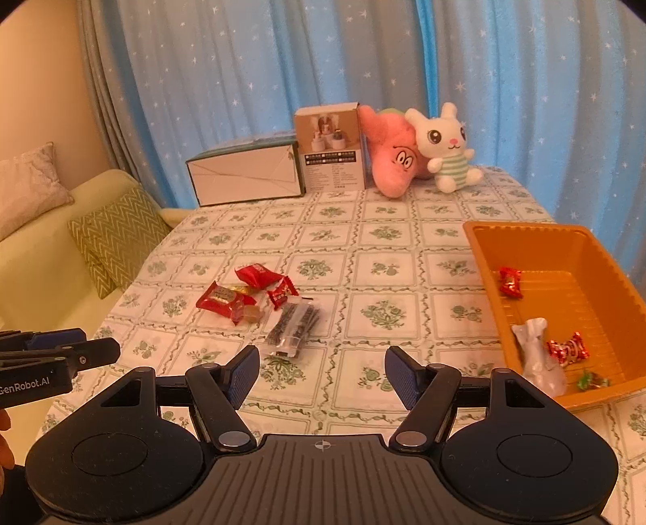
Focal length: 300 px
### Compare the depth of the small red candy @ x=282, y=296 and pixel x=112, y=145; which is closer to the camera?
Pretty sure it's the small red candy @ x=282, y=296.

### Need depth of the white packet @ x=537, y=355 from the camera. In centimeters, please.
23.5 cm, roughly.

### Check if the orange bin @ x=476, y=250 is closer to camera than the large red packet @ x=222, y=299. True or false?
true

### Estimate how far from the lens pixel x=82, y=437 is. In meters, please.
0.045 m from the camera.

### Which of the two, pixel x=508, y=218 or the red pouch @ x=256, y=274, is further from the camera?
Pixel x=508, y=218 is further.

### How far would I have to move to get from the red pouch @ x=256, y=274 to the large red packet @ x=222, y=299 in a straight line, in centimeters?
Roughly 5.9 cm.

